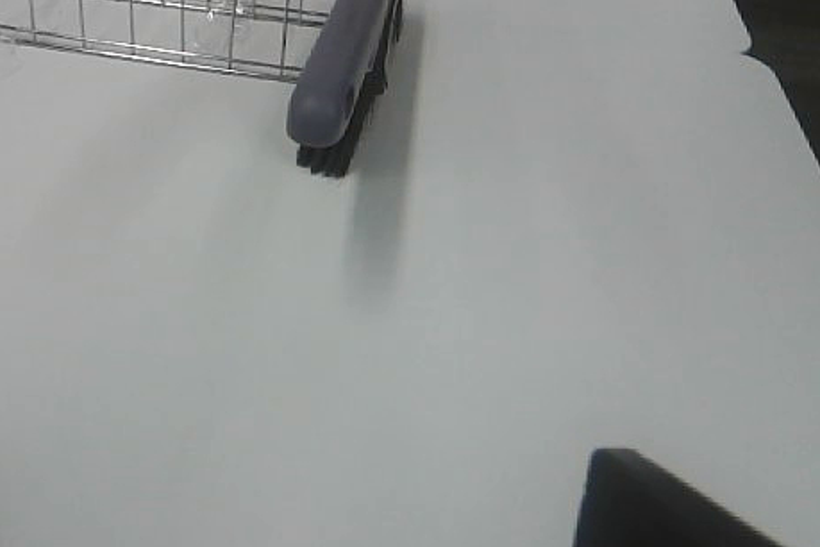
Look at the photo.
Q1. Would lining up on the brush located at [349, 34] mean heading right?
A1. Yes

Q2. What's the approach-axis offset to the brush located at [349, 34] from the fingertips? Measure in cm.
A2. 37.0 cm

